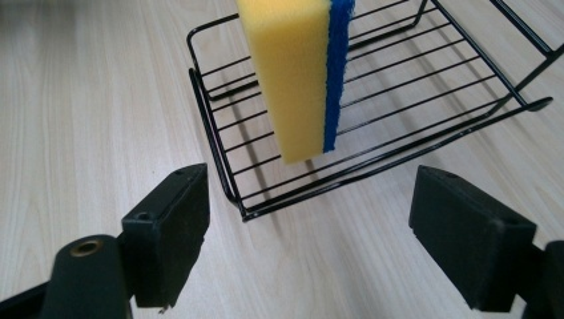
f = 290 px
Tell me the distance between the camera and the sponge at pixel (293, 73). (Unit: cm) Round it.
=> 10
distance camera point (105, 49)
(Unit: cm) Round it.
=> 29
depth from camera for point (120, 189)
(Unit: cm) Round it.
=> 23
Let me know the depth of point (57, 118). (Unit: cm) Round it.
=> 26
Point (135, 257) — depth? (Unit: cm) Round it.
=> 7
